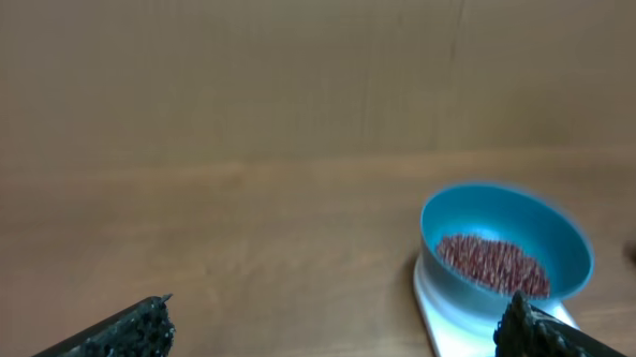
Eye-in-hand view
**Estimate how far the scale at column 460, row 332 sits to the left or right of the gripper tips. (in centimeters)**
Right by 12.3 centimeters.

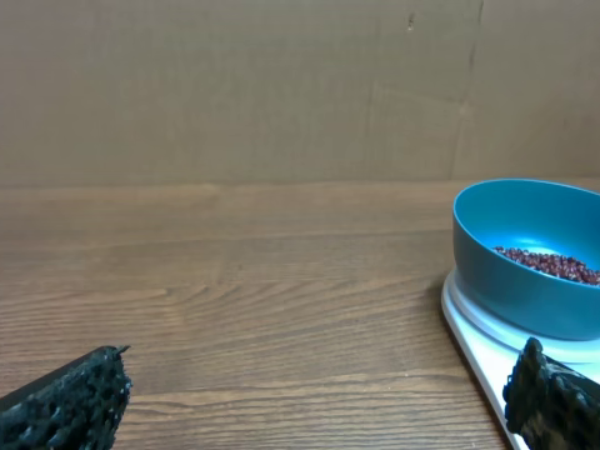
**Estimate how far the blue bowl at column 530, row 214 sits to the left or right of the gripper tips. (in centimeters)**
Right by 19.8 centimeters.

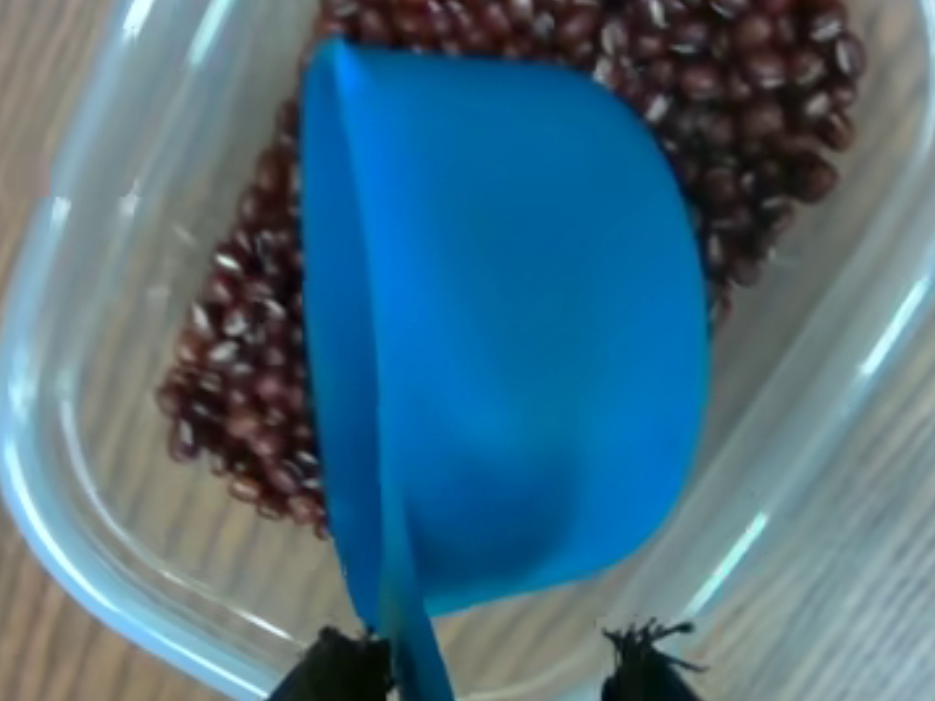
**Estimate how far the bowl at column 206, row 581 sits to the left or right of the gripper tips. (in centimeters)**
Left by 7.7 centimeters.

